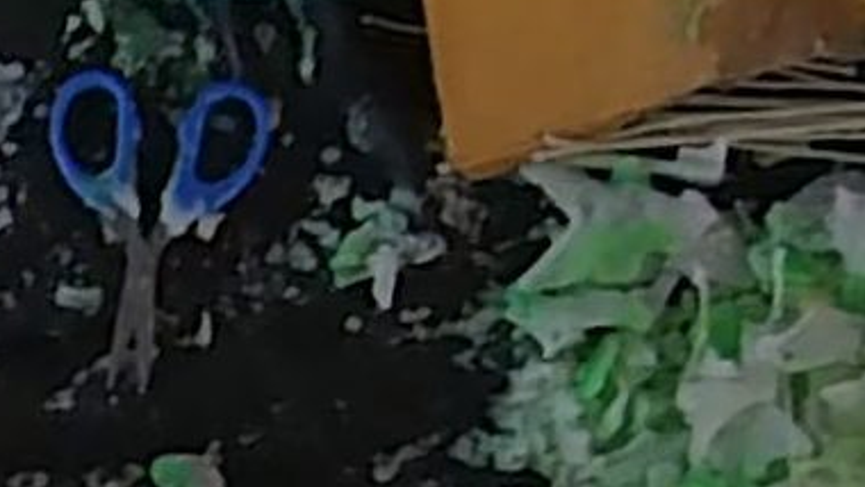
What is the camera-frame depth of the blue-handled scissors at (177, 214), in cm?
60.0
